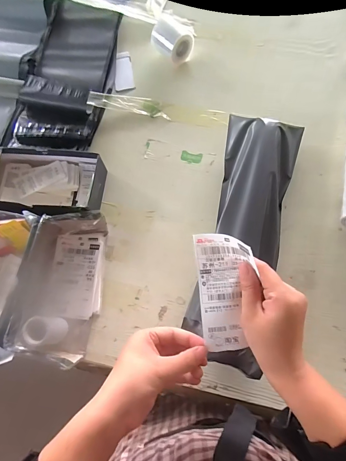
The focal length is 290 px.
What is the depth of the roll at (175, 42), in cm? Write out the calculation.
Endpoints: (152, 28), (193, 50)
Actual size ~ 9.7 cm
Size in pixels = sqrt((193 - 152)**2 + (50 - 28)**2) = 47 px
Distance = focal length * actual size / size in pixels = 290 * 9.7 / 47 = 59.9 cm
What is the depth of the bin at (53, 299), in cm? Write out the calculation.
Endpoints: (99, 211), (47, 359)
Actual size ~ 25.5 cm
Size in pixels = sqrt((99 - 47)**2 + (359 - 211)**2) = 157 px
Distance = focal length * actual size / size in pixels = 290 * 25.5 / 157 = 47.1 cm
